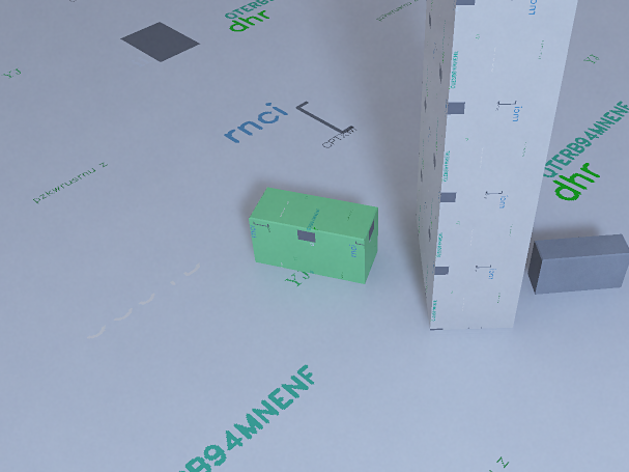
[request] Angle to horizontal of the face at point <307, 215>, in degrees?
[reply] 0°
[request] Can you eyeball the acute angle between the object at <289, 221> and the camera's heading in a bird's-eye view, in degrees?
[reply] 68°
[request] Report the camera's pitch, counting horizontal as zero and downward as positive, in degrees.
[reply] 43°
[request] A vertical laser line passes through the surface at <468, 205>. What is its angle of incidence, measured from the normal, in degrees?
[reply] 90°
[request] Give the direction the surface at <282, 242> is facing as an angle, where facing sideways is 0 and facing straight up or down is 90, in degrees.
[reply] 0°
